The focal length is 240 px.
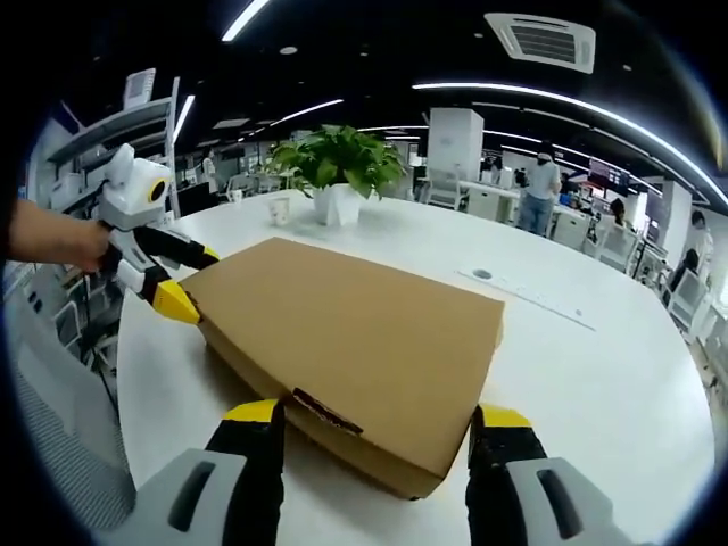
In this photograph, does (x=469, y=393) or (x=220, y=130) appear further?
(x=220, y=130)

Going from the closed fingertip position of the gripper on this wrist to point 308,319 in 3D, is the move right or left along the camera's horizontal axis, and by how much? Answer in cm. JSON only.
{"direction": "left", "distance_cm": 5.3}

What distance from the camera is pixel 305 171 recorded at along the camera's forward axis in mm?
592

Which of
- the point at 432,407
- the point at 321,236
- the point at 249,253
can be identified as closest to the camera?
the point at 432,407

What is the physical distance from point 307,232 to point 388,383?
0.60 metres

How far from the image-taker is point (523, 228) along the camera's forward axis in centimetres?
233.9

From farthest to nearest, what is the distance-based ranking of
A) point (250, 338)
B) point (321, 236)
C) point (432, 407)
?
1. point (321, 236)
2. point (250, 338)
3. point (432, 407)

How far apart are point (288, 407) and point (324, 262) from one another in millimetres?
135

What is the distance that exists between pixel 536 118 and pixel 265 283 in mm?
6218

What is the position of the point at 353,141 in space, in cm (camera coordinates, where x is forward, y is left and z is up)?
(54.7, 5.8, 40.2)

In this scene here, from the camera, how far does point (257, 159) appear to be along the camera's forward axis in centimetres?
534.5

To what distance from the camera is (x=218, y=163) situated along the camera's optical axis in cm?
481.2

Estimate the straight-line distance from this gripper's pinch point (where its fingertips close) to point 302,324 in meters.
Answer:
0.07

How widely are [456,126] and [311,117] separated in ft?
12.44

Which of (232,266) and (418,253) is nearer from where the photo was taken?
(232,266)

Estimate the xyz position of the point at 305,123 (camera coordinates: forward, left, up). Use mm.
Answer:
(5218, 1921, 4661)

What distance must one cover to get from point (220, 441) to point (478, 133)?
5969 millimetres

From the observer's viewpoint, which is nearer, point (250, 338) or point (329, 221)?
point (250, 338)

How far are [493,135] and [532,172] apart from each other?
14.219 feet

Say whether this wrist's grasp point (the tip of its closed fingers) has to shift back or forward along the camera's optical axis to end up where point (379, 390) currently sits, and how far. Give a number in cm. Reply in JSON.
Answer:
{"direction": "back", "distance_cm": 2.4}

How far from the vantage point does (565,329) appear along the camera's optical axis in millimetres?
290

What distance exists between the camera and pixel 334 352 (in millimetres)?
124

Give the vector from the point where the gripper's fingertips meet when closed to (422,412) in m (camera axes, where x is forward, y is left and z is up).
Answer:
(-0.034, -0.009, 0.004)

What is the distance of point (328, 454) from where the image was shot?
15.5cm

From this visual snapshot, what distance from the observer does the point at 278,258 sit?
22.3 centimetres

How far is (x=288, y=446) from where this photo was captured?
0.16 metres

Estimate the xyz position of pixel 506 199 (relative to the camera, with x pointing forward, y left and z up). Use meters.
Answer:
(2.707, -1.766, 1.246)
